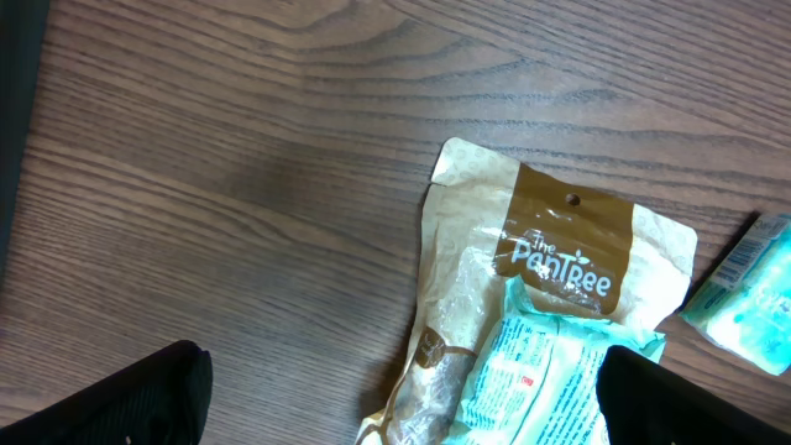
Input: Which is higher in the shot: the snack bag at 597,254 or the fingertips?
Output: In the shot, the snack bag at 597,254 appears higher than the fingertips.
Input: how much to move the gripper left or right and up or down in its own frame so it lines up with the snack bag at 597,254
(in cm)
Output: Move 10.5 cm to the right and 3.4 cm down.
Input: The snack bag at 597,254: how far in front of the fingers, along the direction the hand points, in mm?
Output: 110 mm forward.
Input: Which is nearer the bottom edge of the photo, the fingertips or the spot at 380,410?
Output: The spot at 380,410 is nearer the bottom of the photo than the fingertips.
